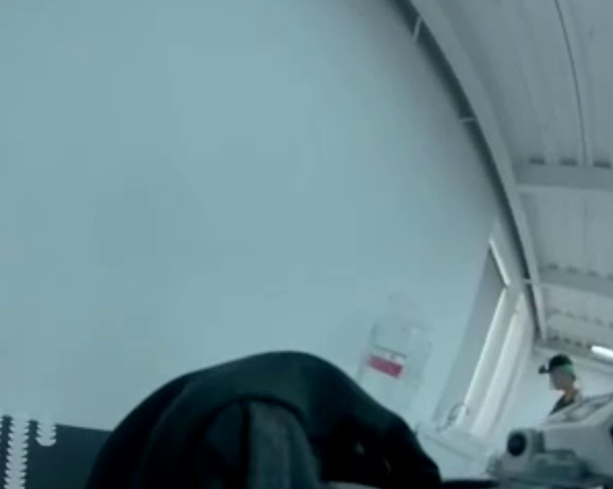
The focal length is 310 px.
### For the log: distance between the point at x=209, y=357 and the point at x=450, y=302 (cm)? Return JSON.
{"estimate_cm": 209.5}

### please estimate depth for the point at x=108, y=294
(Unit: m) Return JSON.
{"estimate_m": 0.812}

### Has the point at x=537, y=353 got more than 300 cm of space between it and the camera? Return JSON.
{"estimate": true}

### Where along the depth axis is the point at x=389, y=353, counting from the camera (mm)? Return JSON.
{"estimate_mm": 1522}

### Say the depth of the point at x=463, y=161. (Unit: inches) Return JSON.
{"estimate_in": 97.2}

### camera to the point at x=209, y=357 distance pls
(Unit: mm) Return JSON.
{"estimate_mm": 1030}

